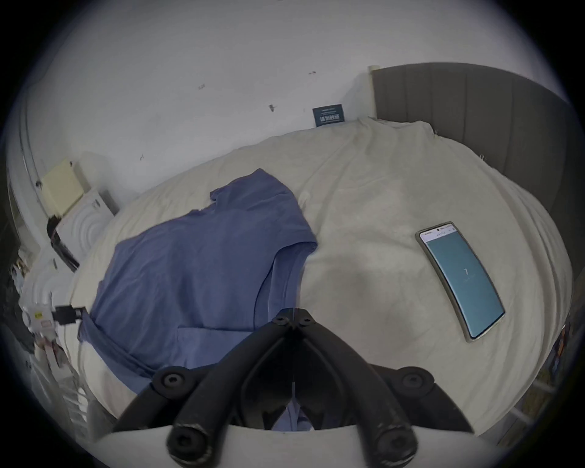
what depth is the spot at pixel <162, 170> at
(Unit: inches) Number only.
37.4
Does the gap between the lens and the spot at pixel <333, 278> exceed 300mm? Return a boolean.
False
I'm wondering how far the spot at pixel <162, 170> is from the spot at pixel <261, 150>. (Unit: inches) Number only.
32.7
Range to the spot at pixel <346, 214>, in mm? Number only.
256
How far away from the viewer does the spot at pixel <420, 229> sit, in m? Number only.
0.204
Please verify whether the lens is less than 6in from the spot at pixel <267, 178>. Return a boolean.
False
